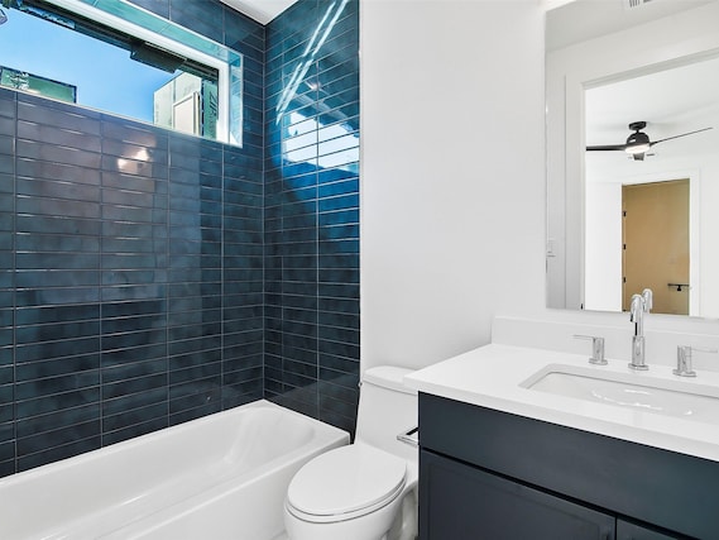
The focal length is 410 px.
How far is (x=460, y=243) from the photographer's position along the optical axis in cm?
165

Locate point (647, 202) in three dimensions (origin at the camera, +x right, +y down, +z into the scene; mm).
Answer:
(925, -215, 1297)

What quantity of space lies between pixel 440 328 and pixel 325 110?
50.1 inches

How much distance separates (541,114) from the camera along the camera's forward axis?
1.45 meters

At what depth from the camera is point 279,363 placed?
2.41 m

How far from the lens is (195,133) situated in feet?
7.60

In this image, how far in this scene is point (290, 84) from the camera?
7.71 feet

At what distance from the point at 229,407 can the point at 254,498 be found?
2.91 ft

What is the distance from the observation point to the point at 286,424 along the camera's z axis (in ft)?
7.24

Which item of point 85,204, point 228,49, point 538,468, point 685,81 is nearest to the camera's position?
point 538,468

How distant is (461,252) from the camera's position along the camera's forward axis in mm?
1651

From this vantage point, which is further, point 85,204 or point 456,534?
point 85,204

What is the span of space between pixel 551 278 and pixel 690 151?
0.55 m

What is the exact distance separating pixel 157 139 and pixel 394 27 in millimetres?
1265

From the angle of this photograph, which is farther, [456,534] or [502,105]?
[502,105]

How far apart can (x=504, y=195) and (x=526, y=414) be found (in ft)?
2.97

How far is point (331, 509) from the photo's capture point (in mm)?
1219

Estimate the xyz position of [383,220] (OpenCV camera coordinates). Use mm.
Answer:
(113, -231, 1913)

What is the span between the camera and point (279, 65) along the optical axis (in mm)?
2424

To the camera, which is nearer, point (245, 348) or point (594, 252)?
point (594, 252)

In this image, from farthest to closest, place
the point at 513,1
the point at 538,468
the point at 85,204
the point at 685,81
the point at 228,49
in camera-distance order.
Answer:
1. the point at 228,49
2. the point at 85,204
3. the point at 513,1
4. the point at 685,81
5. the point at 538,468

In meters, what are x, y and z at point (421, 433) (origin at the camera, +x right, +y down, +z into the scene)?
(0.16, 0.43, 1.07)

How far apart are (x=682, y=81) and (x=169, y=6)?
2271 mm
